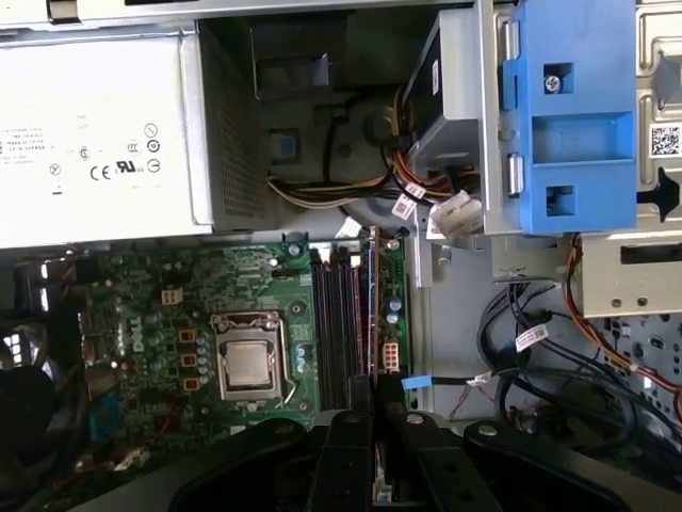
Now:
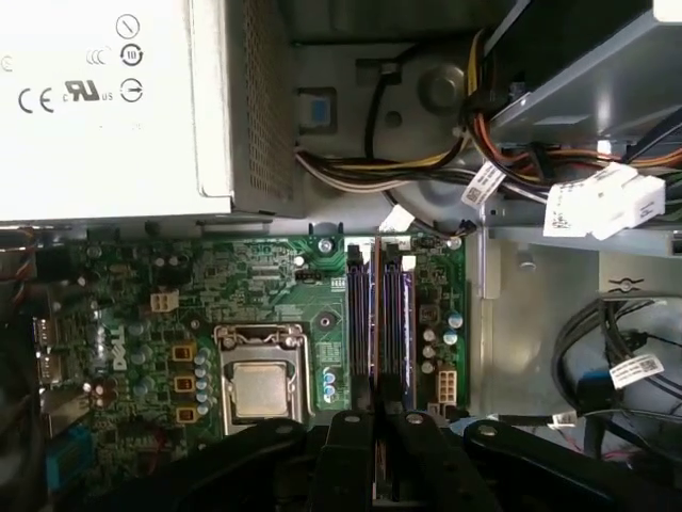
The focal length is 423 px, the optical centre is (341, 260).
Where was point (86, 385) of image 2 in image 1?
[113, 363]
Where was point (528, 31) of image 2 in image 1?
[415, 99]
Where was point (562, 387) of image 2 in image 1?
[484, 354]
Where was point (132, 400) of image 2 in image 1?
[149, 375]
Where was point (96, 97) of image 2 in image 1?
[133, 170]
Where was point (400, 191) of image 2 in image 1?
[351, 206]
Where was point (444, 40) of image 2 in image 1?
[380, 89]
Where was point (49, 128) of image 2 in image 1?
[108, 188]
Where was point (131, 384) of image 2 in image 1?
[148, 362]
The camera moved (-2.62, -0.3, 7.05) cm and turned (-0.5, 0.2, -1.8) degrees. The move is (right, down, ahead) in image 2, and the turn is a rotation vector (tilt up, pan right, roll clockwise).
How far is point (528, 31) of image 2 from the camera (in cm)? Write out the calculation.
Match in image 1: (415, 99)
Lens distortion: small
Without the rotation = (415, 99) rotated by (0.5, -0.2, 1.8) degrees = (419, 97)
Shift in x = 419 − 528 = -109 px
Pixels from centre = 419 − 341 = 78 px
Depth = (focal length × move right − pixels from centre × move ahead) / shift = (423 × (-2.62) − 78 × 7.05) / (-109) = (-1108.26 − 549.9) / (-109) = -1658.16 / (-109) = 15.2 cm
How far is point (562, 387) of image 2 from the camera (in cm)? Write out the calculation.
Match in image 1: (484, 354)
Lens distortion: small
Without the rotation = (484, 354) rotated by (0.5, -0.2, 1.8) degrees = (479, 354)
Shift in x = 479 − 562 = -83 px
Pixels from centre = 479 − 341 = 138 px
Depth = (focal length × move right − pixels from centre × move ahead) / shift = (423 × (-2.62) − 138 × 7.05) / (-83) = (-1108.26 − 972.9) / (-83) = -2081.16 / (-83) = 25.1 cm
